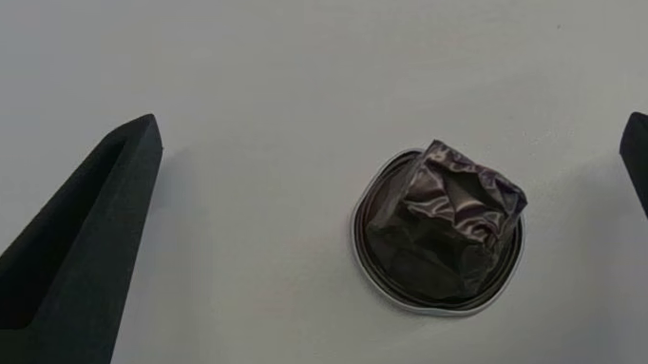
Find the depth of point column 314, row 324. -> 125 mm
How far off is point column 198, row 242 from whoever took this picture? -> 131 mm
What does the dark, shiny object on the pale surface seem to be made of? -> It seems to be made of thin metal, like aluminium foil.
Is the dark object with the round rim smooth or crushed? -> Crushed and wrinkled
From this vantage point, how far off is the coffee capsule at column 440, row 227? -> 106 mm
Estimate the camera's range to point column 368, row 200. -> 130 mm
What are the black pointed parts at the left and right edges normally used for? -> They are gripper fingers, used for grasping and picking up objects.
